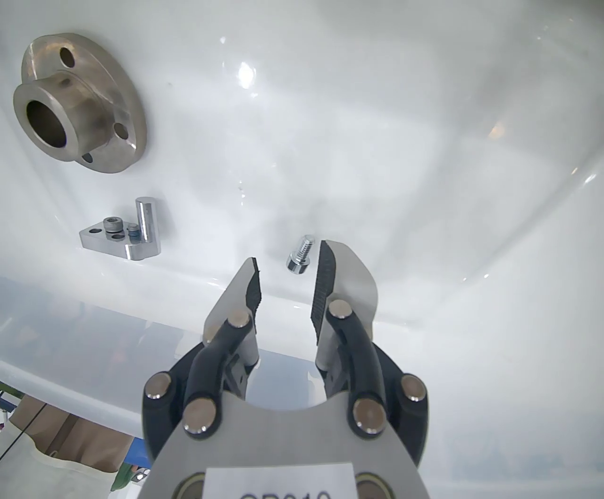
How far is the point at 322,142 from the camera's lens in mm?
95

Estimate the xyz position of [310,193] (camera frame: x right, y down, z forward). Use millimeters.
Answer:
(7, -27, 113)

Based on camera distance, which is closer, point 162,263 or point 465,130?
point 465,130

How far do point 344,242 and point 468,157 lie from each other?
7.0 cm

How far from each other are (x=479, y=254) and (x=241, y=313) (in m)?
0.13

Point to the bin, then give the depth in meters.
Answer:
(378,141), 0.090 meters

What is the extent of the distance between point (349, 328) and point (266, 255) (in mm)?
86

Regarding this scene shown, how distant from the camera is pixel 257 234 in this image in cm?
14.0

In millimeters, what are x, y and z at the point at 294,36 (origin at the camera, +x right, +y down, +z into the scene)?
(-1, -71, 71)

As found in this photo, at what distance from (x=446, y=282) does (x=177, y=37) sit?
180mm

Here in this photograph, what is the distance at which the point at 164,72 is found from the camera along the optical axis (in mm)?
85

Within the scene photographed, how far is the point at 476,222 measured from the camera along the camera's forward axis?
107 mm

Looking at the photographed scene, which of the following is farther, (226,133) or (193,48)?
(226,133)

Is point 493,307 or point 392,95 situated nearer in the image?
point 392,95

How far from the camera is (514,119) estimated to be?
0.07 metres

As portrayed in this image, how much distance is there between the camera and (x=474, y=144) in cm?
8.4

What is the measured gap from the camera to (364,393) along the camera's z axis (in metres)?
0.06

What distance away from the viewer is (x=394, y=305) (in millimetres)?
165
